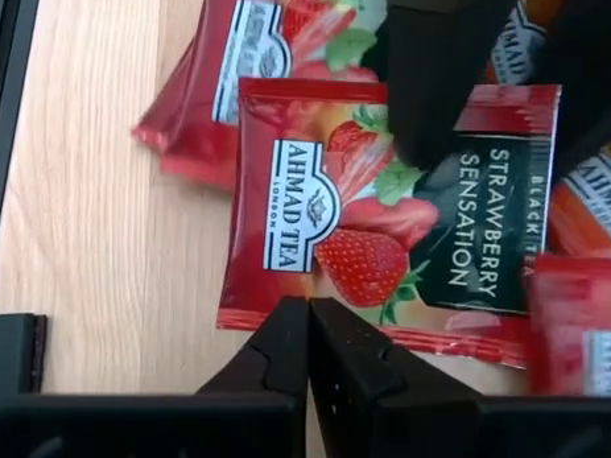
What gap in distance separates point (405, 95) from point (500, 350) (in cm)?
6.6

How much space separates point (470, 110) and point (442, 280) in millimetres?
45

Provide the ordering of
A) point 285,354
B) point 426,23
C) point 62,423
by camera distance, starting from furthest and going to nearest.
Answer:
1. point 426,23
2. point 285,354
3. point 62,423

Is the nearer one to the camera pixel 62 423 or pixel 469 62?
pixel 62 423

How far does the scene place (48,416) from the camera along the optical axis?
0.112 feet

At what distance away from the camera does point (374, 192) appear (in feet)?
0.38

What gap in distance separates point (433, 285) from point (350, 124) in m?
0.05

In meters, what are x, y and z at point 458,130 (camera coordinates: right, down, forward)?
(0.040, -0.026, 0.117)

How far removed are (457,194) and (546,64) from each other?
1.69 inches

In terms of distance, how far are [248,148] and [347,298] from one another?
0.05 metres

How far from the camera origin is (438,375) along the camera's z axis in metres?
0.07

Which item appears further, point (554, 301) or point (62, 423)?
point (554, 301)

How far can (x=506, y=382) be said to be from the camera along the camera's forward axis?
0.361 ft

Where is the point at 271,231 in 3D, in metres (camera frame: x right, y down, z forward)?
(-0.009, 0.001, 0.114)

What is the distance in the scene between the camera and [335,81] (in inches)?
4.66

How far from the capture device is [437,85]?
10.5 centimetres

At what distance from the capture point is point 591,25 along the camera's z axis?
0.373ft

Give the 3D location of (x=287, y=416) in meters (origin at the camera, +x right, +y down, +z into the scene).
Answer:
(-0.002, 0.016, 0.036)

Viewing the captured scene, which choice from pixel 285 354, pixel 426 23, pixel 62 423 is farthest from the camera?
pixel 426 23

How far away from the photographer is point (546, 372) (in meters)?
0.11

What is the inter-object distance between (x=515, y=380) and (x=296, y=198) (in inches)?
2.78

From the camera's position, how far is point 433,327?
0.11 meters

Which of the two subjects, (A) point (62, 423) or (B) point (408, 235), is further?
(B) point (408, 235)
